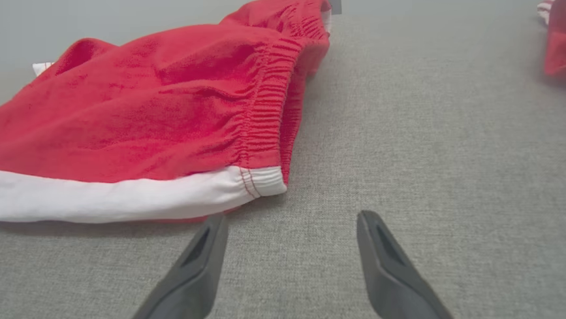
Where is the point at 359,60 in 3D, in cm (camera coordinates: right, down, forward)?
(6.1, -7.8, 26.6)

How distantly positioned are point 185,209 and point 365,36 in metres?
0.23

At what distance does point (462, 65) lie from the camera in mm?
227

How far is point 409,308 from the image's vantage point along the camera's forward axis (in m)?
0.07

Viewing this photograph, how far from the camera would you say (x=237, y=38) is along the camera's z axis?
17.4 centimetres

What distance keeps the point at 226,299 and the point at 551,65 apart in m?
0.22

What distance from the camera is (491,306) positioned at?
0.11 meters

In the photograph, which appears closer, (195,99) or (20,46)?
(195,99)

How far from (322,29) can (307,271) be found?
0.15m

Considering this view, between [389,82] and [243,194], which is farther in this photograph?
[389,82]

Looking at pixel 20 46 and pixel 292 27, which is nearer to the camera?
pixel 292 27

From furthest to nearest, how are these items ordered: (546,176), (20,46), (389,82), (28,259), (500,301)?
1. (20,46)
2. (389,82)
3. (28,259)
4. (546,176)
5. (500,301)

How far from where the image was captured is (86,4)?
71.1cm

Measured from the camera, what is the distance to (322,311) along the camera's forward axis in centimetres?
12.4

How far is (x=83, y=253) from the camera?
0.18 metres

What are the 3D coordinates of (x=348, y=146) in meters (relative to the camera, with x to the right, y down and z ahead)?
(0.038, -0.007, 0.186)

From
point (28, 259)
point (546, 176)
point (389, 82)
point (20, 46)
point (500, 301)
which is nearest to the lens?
point (500, 301)

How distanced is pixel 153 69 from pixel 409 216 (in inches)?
6.42

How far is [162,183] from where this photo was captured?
159 mm

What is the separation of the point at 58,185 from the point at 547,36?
0.33 meters

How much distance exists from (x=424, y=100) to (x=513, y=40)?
0.10 meters

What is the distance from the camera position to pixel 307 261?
140mm

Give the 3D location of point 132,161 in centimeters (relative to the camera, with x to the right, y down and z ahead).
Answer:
(-8.0, 0.2, 17.1)
